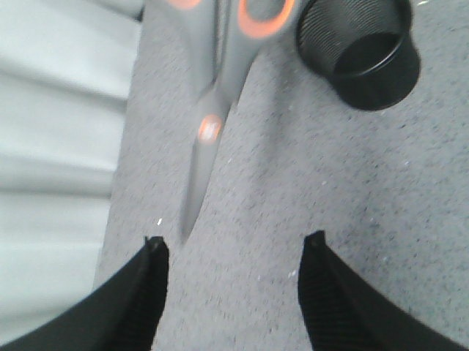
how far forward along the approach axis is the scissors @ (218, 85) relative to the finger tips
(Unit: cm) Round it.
10
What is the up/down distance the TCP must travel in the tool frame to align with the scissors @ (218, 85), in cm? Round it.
4 up
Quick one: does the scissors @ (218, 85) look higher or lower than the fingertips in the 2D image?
higher
